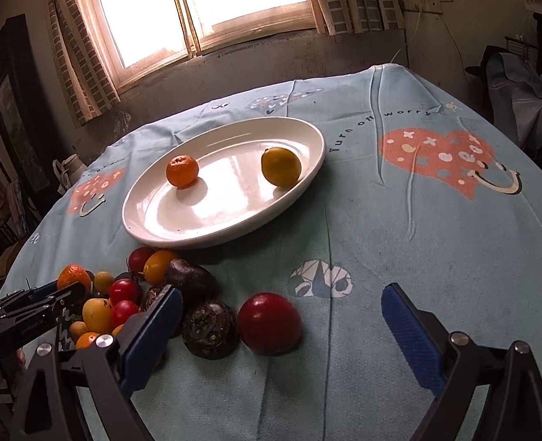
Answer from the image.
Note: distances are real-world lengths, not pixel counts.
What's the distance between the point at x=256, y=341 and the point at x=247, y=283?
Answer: 2.5 inches.
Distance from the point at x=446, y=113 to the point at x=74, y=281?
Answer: 20.8 inches.
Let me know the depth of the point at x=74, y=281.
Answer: 8.1 inches.
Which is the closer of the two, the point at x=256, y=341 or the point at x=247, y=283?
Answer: The point at x=256, y=341.
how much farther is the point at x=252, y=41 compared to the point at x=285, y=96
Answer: 15.7 inches.
